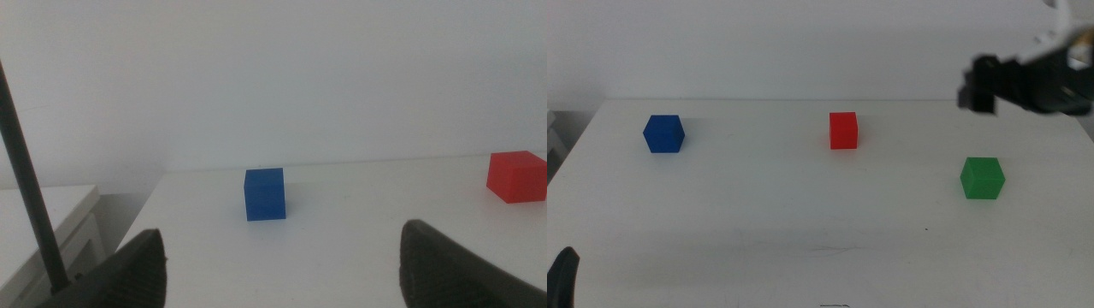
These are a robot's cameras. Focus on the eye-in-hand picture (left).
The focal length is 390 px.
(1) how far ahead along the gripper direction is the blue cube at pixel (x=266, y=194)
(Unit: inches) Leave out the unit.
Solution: 13.5
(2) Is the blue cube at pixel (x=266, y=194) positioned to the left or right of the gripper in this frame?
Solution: left
